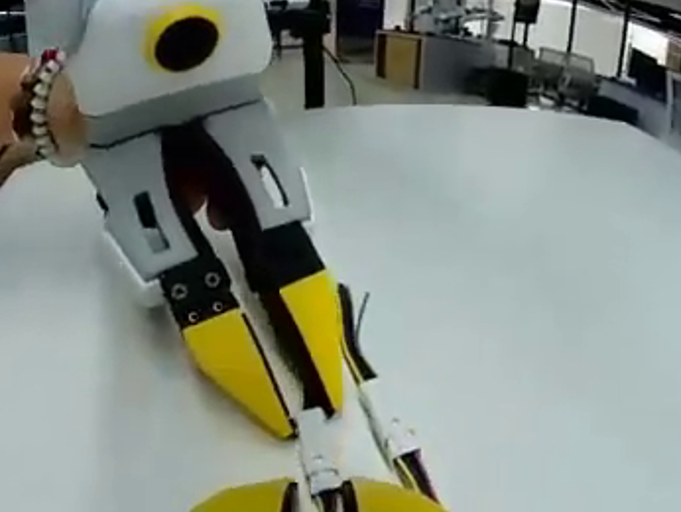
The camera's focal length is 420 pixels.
In this picture, how far from the camera is the surface at (x=595, y=233)? (in inches)
Answer:
11.1 inches
Measure the surface at (x=650, y=416) to the surface at (x=424, y=331), straight line. (in inches)
Answer:
4.7 inches
Can you estimate how far the surface at (x=211, y=54) is from the surface at (x=595, y=233)? (in inches)
Answer:
11.5 inches
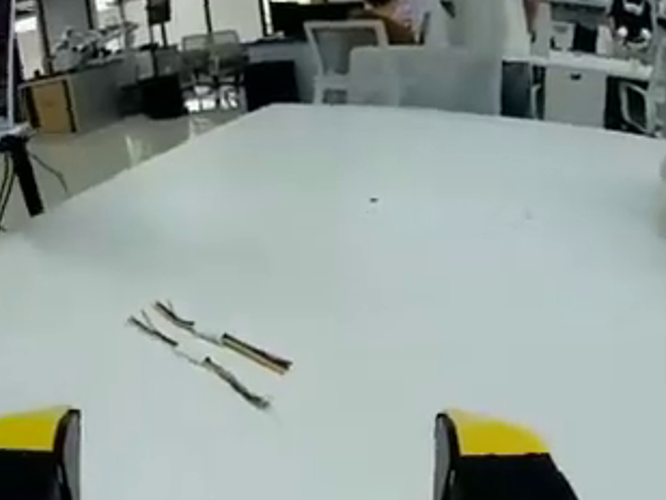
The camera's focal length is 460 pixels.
In this picture, how far from the camera is the surface at (x=244, y=225)? (in inches)
Answer:
23.0 inches
Measure the surface at (x=244, y=225) to the surface at (x=442, y=67), straight line. (in inches)
Answer:
32.7 inches
Can you estimate how far the surface at (x=466, y=154) is from the surface at (x=91, y=296)? (in inches)
Answer:
26.3 inches
